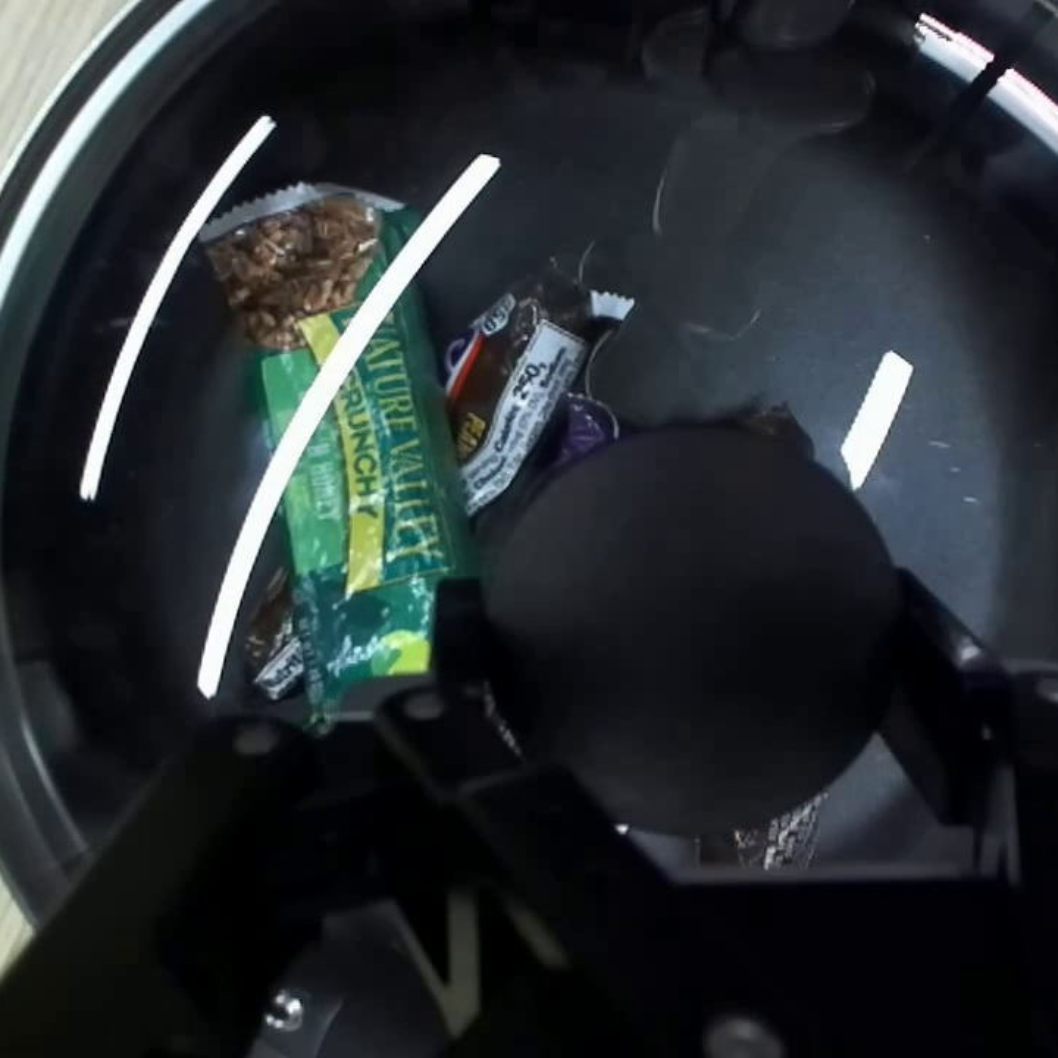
If the round knob were pushed straight away from the green snack bar, which way would it move from the camera's view, left or right? Answer: right
Moving from the round knob to the green snack bar, does the horizontal pixel coordinate increase? Answer: no
If a point cloud filter discards everything nearer than a cutoff distance, which of the round knob or the green snack bar could survive while the other is cut? Answer: the green snack bar
